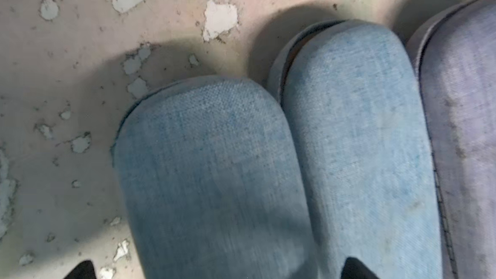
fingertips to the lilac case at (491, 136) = 4.5 inches
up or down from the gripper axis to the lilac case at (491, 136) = up
